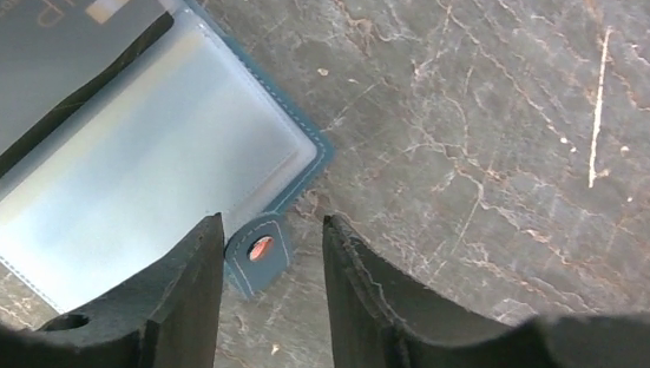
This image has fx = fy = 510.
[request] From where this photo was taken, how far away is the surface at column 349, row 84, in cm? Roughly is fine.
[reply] 19
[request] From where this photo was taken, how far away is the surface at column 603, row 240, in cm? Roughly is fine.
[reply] 25
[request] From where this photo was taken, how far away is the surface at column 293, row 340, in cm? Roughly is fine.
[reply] 20
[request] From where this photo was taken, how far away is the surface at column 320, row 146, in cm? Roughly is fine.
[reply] 18
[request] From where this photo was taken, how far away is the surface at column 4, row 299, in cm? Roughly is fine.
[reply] 16
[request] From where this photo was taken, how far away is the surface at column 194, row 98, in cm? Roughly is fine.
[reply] 16
